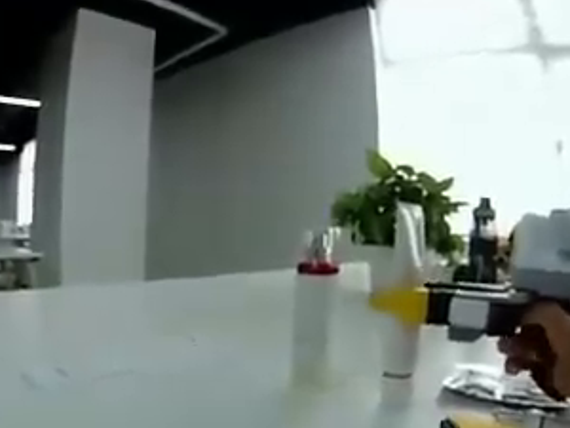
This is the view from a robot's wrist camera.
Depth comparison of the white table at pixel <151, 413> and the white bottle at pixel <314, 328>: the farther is the white bottle.
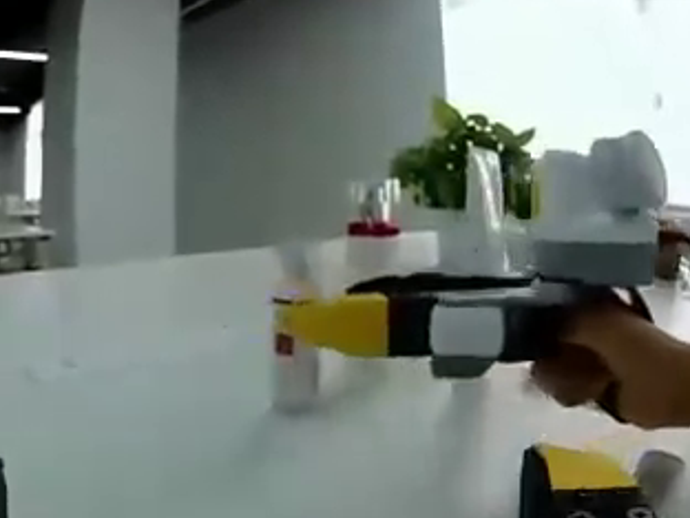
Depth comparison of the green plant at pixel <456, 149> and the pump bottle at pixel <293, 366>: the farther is the green plant.
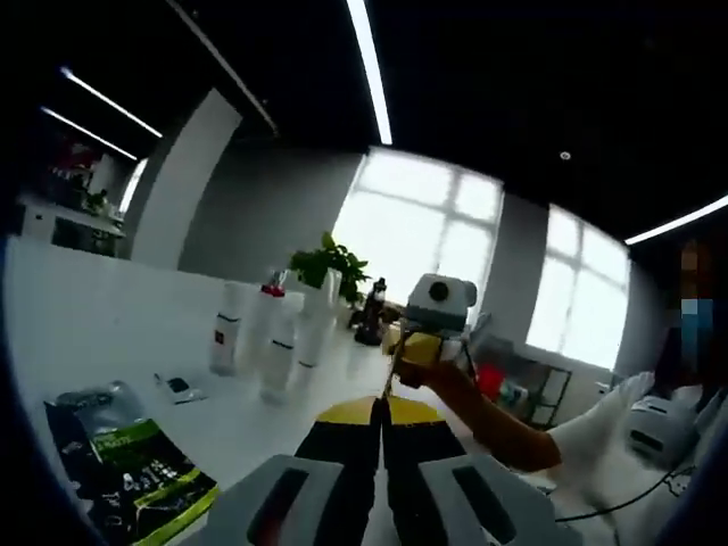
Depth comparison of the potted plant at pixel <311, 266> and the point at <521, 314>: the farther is the point at <521, 314>.
